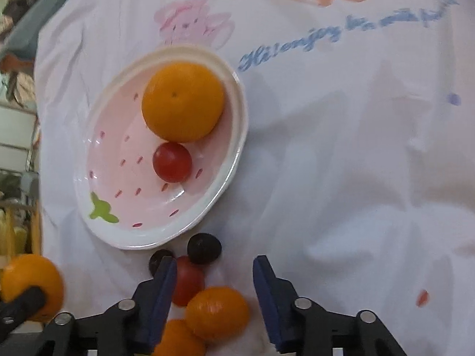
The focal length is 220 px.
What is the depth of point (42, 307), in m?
0.116
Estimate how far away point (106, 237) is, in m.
0.183
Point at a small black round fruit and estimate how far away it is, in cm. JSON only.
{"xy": [204, 248], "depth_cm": 15.5}
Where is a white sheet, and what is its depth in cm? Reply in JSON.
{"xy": [372, 186], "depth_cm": 10.9}
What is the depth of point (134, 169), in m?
0.211
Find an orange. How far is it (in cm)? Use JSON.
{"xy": [182, 100], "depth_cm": 13.8}
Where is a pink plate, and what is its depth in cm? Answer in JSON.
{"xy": [126, 204], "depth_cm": 20.6}
